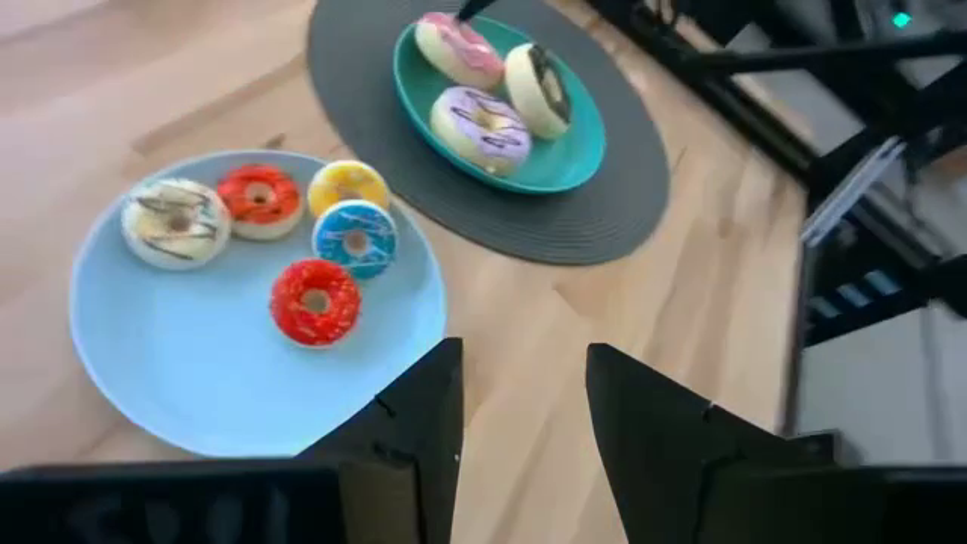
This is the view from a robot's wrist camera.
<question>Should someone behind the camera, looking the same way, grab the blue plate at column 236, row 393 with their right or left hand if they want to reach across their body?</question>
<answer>right</answer>
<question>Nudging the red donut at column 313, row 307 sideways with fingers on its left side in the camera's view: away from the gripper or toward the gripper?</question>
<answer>toward the gripper</answer>
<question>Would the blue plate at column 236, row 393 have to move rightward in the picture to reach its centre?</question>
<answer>yes</answer>
